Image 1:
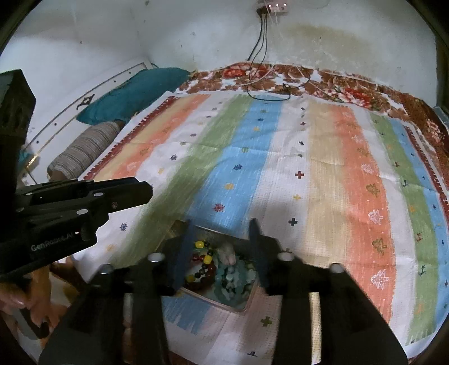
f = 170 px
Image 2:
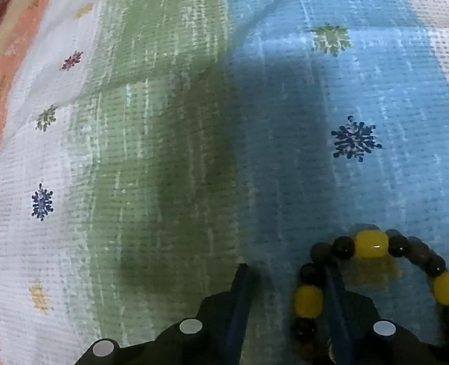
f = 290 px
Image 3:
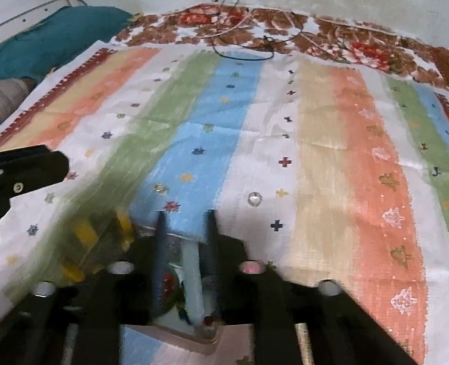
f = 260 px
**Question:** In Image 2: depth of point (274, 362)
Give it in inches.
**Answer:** 4.1 inches

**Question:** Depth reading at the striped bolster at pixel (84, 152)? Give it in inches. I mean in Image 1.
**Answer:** 20.8 inches

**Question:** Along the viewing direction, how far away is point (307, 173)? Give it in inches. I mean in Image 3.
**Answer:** 14.8 inches

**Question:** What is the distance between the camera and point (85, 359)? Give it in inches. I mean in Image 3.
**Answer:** 1.7 inches

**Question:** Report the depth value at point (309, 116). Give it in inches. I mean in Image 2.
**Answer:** 5.1 inches

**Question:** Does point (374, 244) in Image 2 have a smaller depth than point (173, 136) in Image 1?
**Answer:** Yes

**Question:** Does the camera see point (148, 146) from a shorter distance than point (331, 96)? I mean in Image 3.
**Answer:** Yes

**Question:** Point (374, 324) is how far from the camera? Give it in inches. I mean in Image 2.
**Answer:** 2.7 inches

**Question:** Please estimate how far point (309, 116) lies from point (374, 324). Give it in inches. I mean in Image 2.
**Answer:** 3.7 inches

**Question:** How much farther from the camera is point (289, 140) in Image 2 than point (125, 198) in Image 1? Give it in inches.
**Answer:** 0.8 inches

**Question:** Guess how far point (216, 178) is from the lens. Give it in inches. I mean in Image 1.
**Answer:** 15.2 inches

